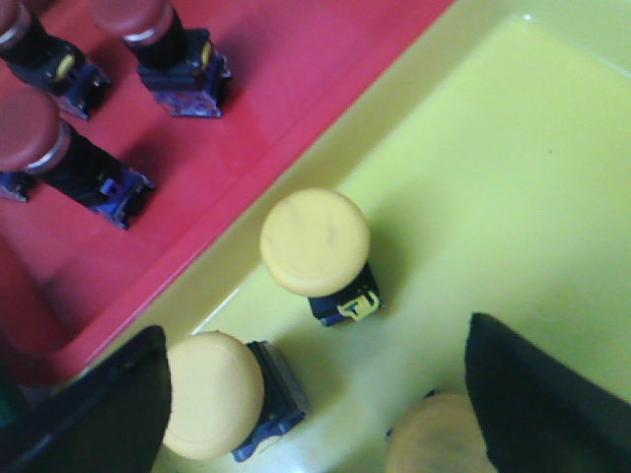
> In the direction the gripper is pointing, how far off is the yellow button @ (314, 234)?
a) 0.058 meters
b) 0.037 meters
a
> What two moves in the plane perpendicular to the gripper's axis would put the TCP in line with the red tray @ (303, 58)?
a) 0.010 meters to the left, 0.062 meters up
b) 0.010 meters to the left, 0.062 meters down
a
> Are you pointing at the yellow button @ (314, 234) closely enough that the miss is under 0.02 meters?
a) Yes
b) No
a
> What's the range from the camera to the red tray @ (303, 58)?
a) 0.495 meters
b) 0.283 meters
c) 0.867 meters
b
